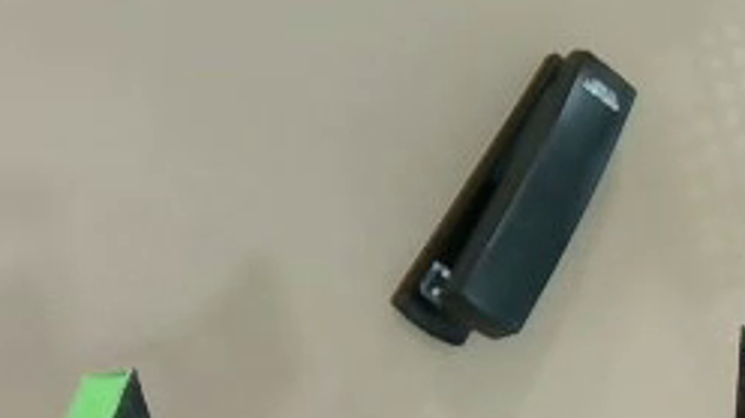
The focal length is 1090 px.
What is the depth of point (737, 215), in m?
0.450
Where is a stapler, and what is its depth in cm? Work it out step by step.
Location: (521, 199)
Endpoints: (439, 339), (612, 71)
Span in pixels = √((612 − 439)² + (339 − 71)²) = 319 px
Real span ≈ 12.0 cm
Depth = focal length × real span / span in pixels = 1090 × 12.0 / 319 = 41.0 cm
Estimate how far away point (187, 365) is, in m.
0.384
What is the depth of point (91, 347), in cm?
37.7
